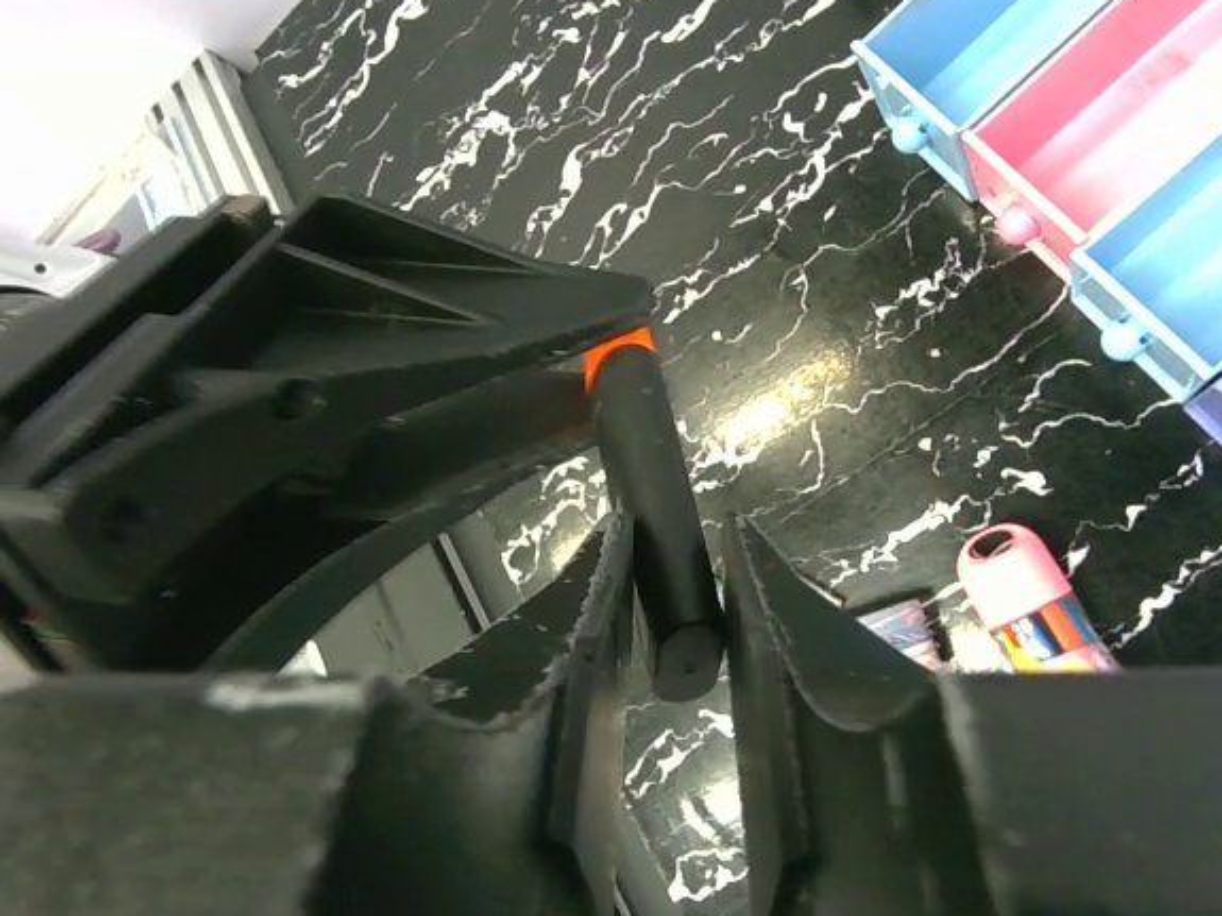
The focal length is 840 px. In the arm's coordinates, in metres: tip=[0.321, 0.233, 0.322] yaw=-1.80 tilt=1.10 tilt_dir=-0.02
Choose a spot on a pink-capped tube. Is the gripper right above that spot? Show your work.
Pink-capped tube: at (1016, 587)
Spot straight below the gripper: (678, 529)
Gap right in the picture: about 0.050 m
Gap up in the picture: about -0.013 m
Picture right, in the arm's axes = (cos(yaw), sin(yaw)) = (cos(-1.80), sin(-1.80)) = (-0.227, -0.974)
Picture up, in the arm's axes = (-sin(yaw), cos(yaw)) = (0.974, -0.227)
Move = gap right * picture right + gap up * picture up = 0.050 * (-0.227, -0.974) + (-0.013) * (0.974, -0.227) = (-0.024, -0.046) m
New position = tip + move = (0.321, 0.233) + (-0.024, -0.046) = (0.297, 0.187) m
Length of the move = sqrt((-0.024)^2 + (-0.046)^2) = 0.052 m
Lined up (within 0.02 m)? 0.052 >= 0.02, so no
